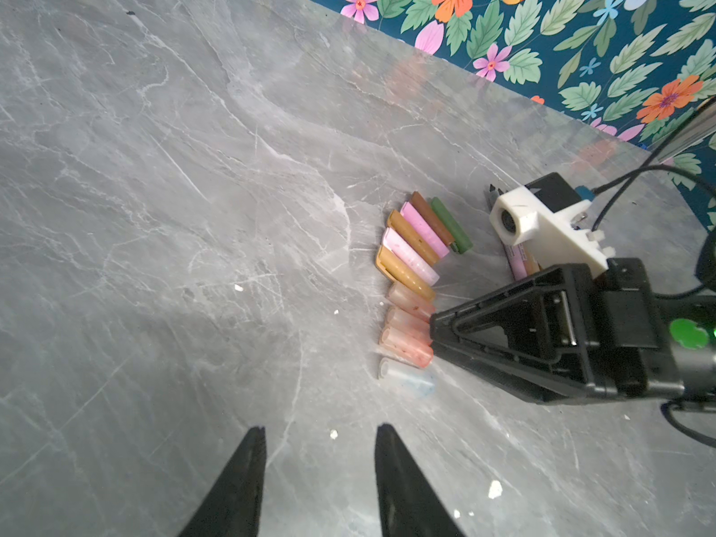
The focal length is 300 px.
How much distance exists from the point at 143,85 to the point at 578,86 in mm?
701

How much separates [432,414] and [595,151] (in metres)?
0.58

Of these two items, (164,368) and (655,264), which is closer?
(164,368)

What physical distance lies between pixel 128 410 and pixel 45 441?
34mm

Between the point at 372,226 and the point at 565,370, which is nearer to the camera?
the point at 565,370

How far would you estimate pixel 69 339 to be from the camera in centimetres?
14.0

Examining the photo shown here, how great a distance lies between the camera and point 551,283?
0.19m

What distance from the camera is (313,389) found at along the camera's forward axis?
0.19 meters

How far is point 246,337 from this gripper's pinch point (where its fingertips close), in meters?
0.11

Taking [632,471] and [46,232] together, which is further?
[632,471]

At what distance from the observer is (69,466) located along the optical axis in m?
0.12

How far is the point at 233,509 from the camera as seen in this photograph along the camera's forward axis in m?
0.06

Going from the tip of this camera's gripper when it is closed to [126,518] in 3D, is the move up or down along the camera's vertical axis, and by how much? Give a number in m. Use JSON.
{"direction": "down", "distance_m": 0.055}

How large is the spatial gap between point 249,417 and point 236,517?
4.55 inches

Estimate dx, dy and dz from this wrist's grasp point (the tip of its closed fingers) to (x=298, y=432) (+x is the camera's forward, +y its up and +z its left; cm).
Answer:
(8.0, -3.8, 2.4)

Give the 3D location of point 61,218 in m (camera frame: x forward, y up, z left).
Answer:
(0.161, 0.028, 0.179)

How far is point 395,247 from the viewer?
0.838ft

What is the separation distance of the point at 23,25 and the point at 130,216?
7.10 inches

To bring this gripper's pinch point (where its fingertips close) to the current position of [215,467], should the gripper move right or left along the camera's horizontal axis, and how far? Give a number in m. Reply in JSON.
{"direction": "left", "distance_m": 0.063}

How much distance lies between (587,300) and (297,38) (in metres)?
0.37

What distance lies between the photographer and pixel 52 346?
0.14 m

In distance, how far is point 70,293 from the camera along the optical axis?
0.15 m

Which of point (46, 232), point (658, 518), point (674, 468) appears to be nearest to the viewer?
point (46, 232)

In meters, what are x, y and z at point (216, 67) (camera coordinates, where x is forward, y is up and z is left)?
(0.270, 0.176, 0.134)

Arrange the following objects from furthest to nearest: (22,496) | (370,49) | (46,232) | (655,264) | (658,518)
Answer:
(655,264) → (370,49) → (658,518) → (46,232) → (22,496)

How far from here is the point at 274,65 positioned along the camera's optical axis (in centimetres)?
30.8

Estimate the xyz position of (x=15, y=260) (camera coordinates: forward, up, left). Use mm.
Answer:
(143, 4, 188)
